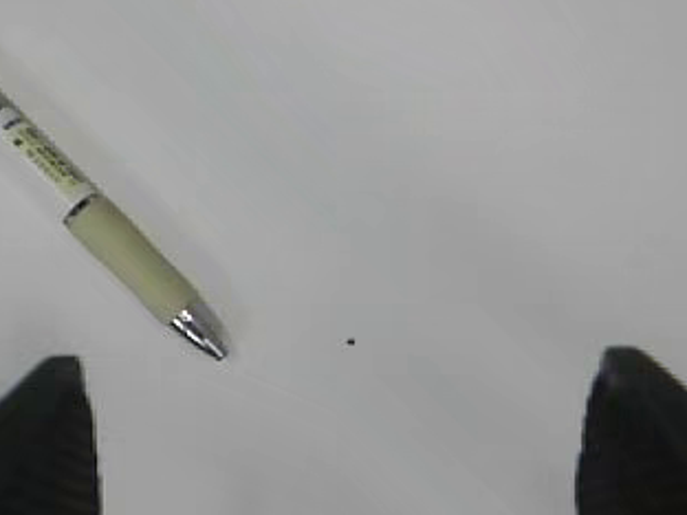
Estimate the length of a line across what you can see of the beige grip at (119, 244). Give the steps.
Actual span ≈ 3.7 cm
Opposite edges: (83, 208), (184, 309)
Apparent span = sqrt((184 - 83)^2 + (309 - 208)^2) = 143 px
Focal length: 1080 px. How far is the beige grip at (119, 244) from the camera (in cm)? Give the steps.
Depth = focal length * actual span / apparent span = 1080 * 3.7 / 143 = 27.9 cm
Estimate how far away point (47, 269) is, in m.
0.290
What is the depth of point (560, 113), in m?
0.291
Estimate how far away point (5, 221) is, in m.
0.292
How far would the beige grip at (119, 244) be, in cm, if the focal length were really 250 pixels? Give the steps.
Depth = focal length * actual span / apparent span = 250 * 3.7 / 143 = 6.5 cm
